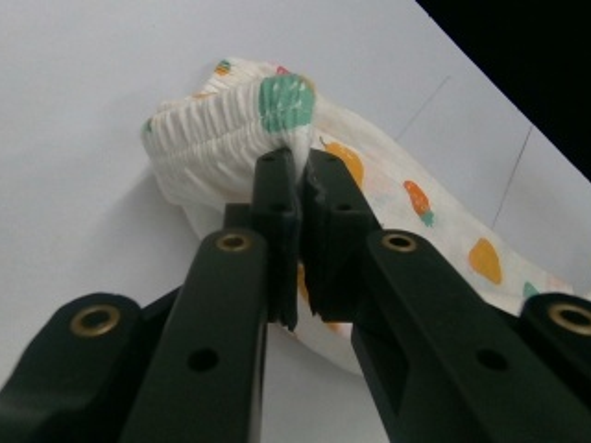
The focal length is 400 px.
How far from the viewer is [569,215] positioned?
35.5 cm

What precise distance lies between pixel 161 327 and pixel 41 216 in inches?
3.81

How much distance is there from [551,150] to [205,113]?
37.5 centimetres

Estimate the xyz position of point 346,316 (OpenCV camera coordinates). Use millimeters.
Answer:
(11, 22, 93)

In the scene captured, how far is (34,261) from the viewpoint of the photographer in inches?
5.10

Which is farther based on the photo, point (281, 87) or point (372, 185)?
point (372, 185)

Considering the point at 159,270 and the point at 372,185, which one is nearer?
the point at 159,270

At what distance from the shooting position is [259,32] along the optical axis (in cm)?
24.7

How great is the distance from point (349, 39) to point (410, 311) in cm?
27.7

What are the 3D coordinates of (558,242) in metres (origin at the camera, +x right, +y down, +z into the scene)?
(0.205, 0.017, 0.327)

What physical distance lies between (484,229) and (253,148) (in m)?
0.211

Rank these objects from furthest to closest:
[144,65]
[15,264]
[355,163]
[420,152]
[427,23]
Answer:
[427,23]
[420,152]
[355,163]
[144,65]
[15,264]

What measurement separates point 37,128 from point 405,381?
6.20 inches

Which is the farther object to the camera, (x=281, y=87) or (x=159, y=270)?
(x=159, y=270)

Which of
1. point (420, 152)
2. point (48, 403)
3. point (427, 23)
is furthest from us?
point (427, 23)

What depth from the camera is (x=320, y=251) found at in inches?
3.56

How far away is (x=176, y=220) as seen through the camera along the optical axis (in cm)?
16.5

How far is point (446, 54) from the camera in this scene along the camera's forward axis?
1.194ft

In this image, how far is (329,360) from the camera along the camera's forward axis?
173mm

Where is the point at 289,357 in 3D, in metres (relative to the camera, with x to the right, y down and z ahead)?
(-0.003, 0.056, 0.167)

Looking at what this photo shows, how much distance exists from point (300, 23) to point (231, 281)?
0.252 metres

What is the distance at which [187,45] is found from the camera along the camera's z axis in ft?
0.690

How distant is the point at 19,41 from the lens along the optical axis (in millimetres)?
160
